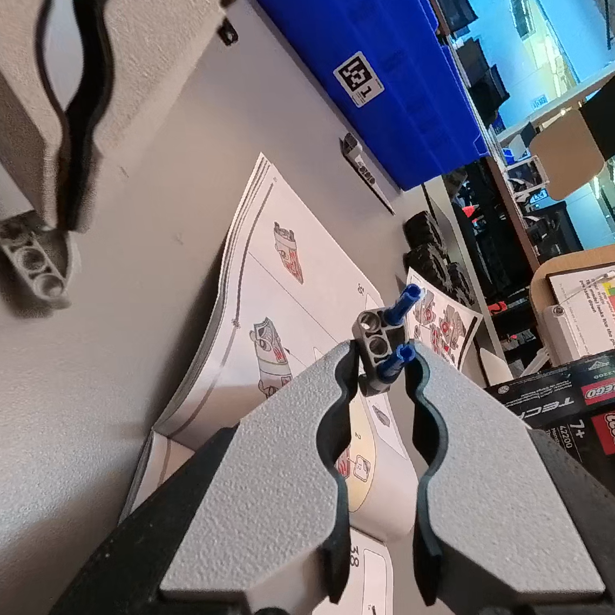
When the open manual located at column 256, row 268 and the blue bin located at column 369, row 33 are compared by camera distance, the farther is the blue bin.
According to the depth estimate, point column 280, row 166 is 29.7 centimeters from the camera.
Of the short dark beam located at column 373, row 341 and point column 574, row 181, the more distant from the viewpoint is point column 574, row 181.
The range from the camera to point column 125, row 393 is 13.9 centimeters.
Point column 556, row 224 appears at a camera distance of 222.8 centimeters.
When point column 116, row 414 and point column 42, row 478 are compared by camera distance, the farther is point column 116, row 414.
